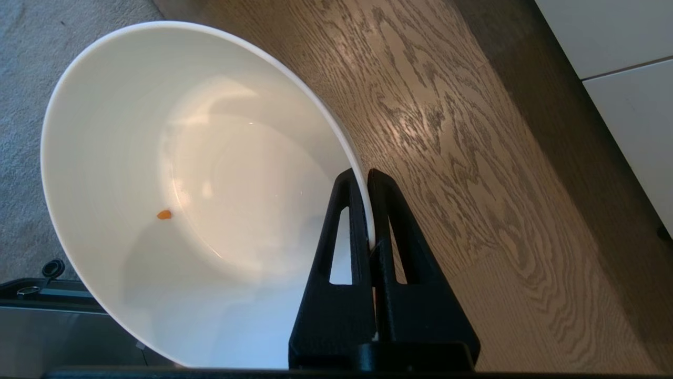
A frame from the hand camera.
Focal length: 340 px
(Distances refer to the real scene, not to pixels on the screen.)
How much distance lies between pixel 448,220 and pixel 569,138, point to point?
Somewhere around 261mm.

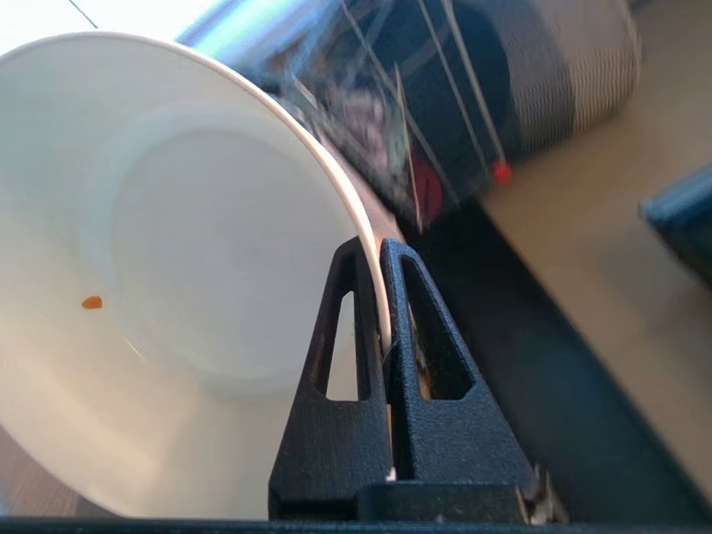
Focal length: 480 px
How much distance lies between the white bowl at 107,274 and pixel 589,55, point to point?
Somewhere around 905mm.

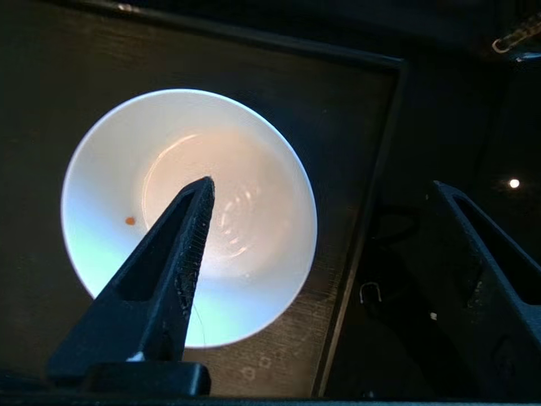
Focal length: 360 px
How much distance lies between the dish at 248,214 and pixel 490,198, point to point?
Somewhere around 144mm.

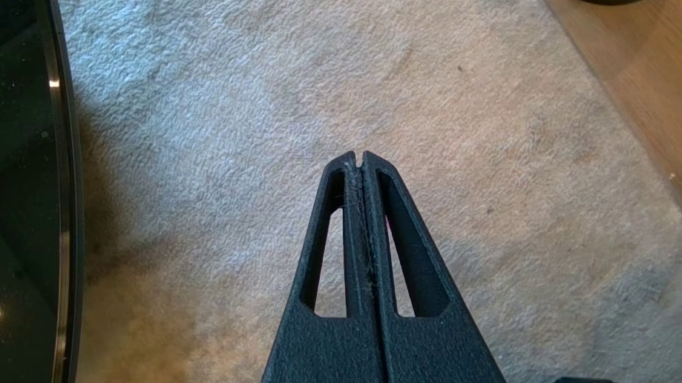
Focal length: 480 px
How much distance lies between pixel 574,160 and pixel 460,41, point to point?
Somewhere around 219mm.

